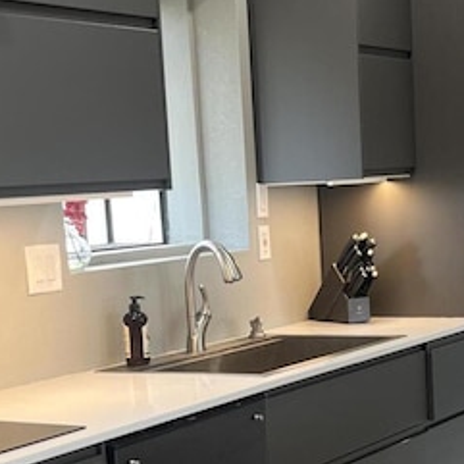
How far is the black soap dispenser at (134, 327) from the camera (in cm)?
343.2
